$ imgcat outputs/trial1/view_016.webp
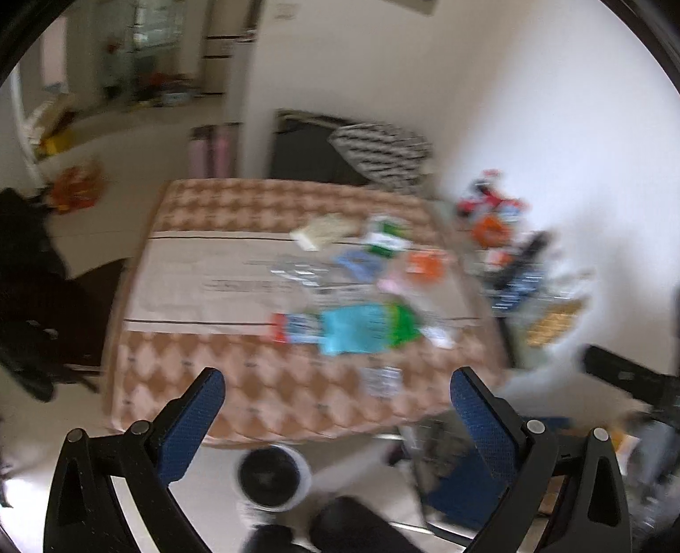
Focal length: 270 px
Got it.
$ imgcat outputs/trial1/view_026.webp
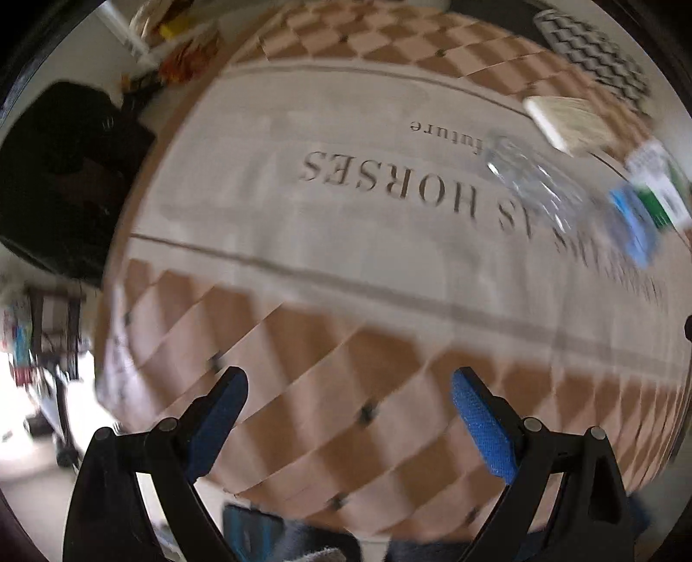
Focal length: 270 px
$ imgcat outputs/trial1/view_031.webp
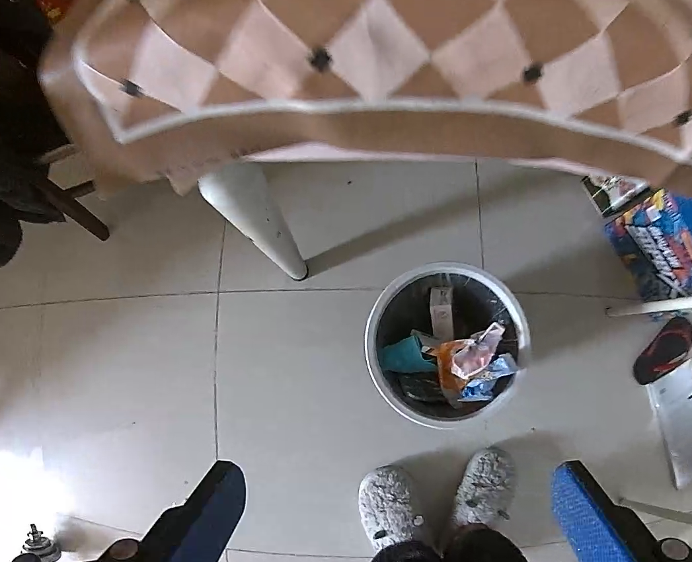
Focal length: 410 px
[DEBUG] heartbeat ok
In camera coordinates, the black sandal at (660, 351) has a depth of 69 cm.
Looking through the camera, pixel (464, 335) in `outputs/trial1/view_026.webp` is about 19 cm away.
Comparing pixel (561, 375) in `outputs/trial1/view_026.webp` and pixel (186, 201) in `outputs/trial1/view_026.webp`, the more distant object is pixel (186, 201) in `outputs/trial1/view_026.webp`.
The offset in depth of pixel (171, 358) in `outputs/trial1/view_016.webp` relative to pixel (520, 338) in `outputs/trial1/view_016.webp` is -25 cm.
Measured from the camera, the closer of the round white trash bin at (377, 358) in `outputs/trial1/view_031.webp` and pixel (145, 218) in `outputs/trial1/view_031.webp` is the round white trash bin at (377, 358) in `outputs/trial1/view_031.webp`.
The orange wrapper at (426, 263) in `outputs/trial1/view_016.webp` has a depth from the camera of 70 cm.
